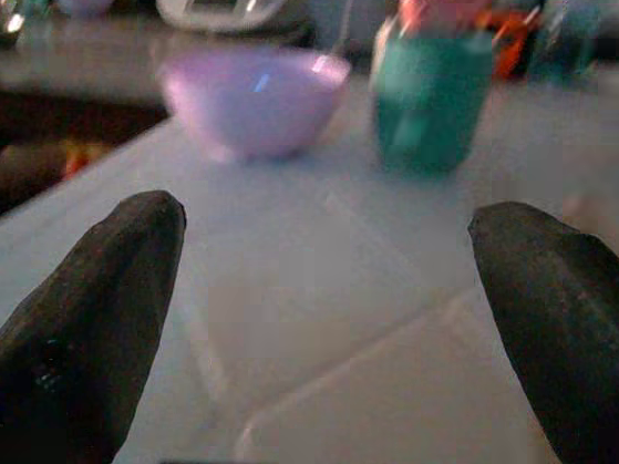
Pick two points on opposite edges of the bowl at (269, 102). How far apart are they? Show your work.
True span ≈ 12.9 cm
Edges: (167, 106), (339, 100)
Span in pixels = √((339 − 167)² + (106 − 100)²) = 172 px
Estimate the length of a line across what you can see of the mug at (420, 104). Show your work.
True span ≈ 7.0 cm
Edges: (375, 104), (483, 104)
Span in pixels = 483 − 375 = 108 px
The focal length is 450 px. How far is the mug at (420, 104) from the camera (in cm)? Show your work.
Depth = focal length × true span / span in pixels = 450 × 7.0 / 108 = 29.2 cm
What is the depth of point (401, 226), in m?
0.264
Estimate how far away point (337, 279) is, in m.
0.216
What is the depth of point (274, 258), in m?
0.230
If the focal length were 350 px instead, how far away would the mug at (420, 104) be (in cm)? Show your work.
Depth = focal length × true span / span in pixels = 350 × 7.0 / 108 = 22.7 cm
